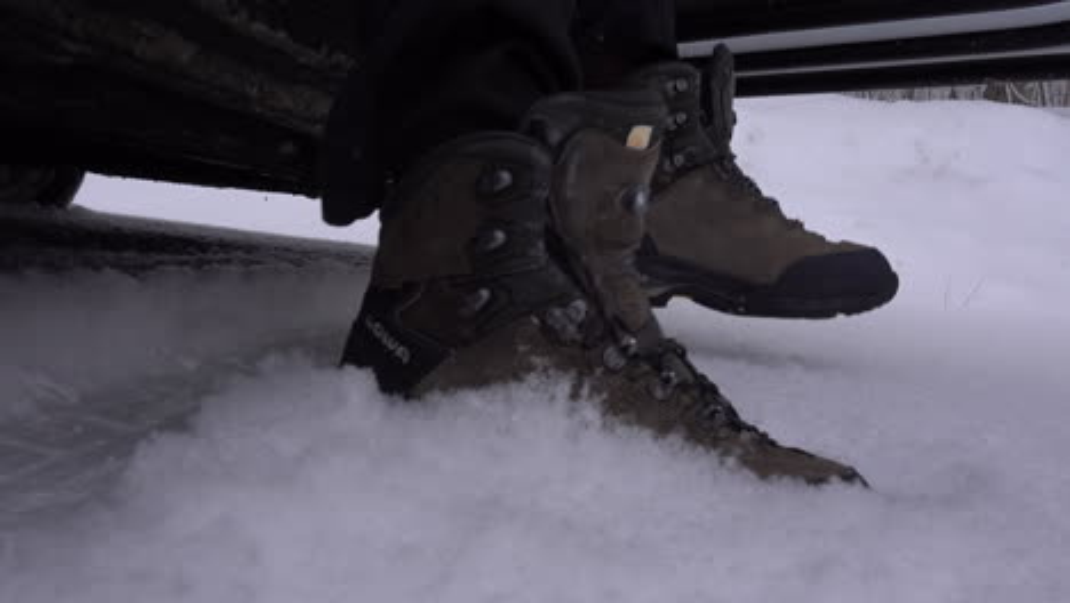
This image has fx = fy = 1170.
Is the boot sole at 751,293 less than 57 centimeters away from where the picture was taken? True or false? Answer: false
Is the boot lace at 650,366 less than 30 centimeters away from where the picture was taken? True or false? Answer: false
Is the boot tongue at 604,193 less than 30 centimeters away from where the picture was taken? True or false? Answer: false
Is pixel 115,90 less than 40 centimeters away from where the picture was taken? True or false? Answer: false
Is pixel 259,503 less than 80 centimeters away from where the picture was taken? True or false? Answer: true
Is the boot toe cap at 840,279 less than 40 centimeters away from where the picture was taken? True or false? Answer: false
